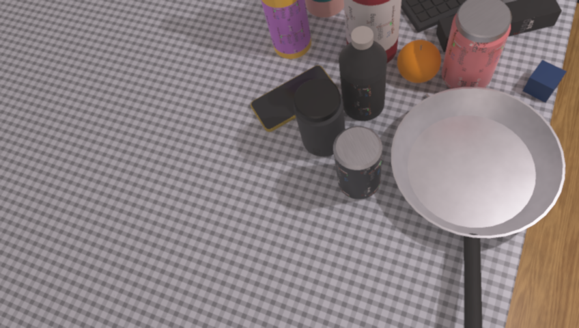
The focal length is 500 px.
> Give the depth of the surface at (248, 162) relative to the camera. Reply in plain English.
It's about 827 millimetres away.
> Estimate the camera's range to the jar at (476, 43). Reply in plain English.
Roughly 705 millimetres.
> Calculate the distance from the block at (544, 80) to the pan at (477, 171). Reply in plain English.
It's about 173 millimetres.
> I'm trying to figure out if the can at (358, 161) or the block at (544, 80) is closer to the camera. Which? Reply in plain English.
Pretty sure it's the can.
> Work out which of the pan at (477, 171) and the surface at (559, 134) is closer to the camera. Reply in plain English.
Closer: the pan at (477, 171)
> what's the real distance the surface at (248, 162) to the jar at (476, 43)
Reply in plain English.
Roughly 388 millimetres in a straight line.
